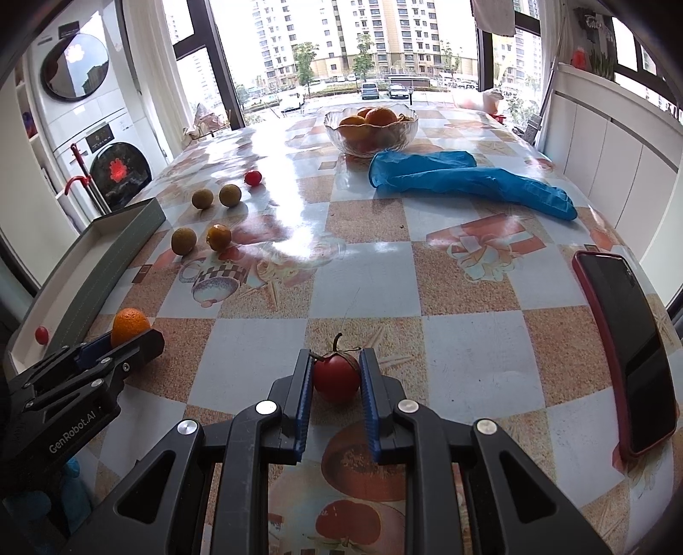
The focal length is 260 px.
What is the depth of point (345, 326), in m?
0.149
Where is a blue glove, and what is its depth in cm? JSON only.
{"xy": [470, 178], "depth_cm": 20.3}
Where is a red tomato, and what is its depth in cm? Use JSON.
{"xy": [335, 378], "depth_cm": 10.5}
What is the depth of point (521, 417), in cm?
9.5
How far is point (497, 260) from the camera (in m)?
0.161
